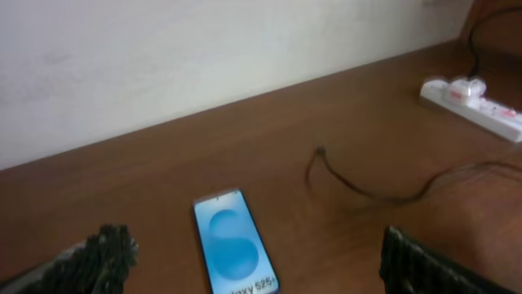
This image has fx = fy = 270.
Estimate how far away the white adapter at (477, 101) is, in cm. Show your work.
Actual span ≈ 7.4 cm
Opposite edges: (469, 119), (485, 86)
Span in the image = √((485 − 469)² + (119 − 86)²) = 37 px
Distance = focal length × actual span / span in the image = 270 × 7.4 / 37 = 54.0 cm
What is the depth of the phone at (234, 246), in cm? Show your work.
Actual span ≈ 7.3 cm
Opposite edges: (204, 255), (260, 239)
Span in the image = √((260 − 204)² + (255 − 239)²) = 58 px
Distance = focal length × actual span / span in the image = 270 × 7.3 / 58 = 34.0 cm
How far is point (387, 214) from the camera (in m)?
0.368
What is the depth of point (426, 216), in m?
0.362
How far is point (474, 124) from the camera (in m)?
0.511
